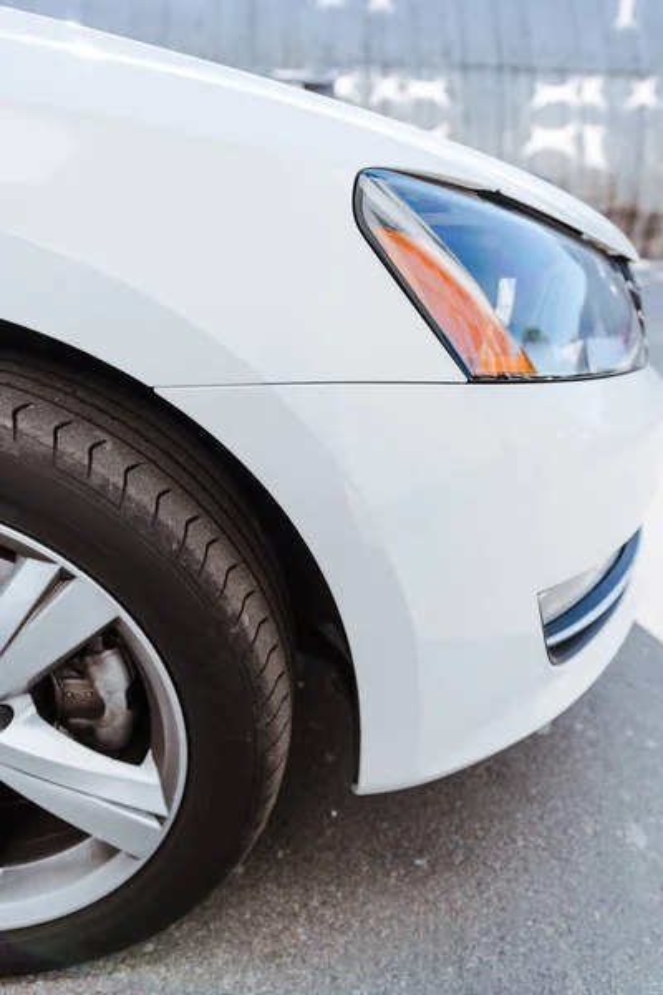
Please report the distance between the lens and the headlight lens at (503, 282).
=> Approximately 1.541 meters
